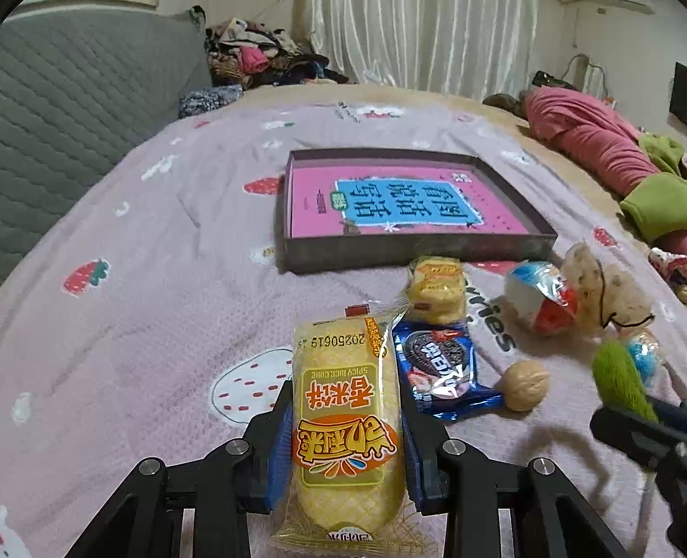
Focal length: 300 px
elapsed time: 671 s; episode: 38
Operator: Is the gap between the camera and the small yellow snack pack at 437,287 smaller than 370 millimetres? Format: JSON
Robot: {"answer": true}
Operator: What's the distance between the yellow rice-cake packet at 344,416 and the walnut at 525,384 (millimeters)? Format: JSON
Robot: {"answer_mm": 128}
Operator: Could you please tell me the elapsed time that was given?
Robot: 671 s
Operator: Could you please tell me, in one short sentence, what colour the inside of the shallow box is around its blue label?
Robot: The inside of the box is pink.
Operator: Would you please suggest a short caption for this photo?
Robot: Gripper and snacks on a bed
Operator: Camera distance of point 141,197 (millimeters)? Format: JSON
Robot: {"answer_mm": 368}
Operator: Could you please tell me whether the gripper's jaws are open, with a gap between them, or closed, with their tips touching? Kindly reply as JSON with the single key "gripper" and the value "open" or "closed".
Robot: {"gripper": "open"}
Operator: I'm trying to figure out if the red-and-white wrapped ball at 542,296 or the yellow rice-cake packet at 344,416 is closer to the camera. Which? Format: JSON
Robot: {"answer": "yellow rice-cake packet"}
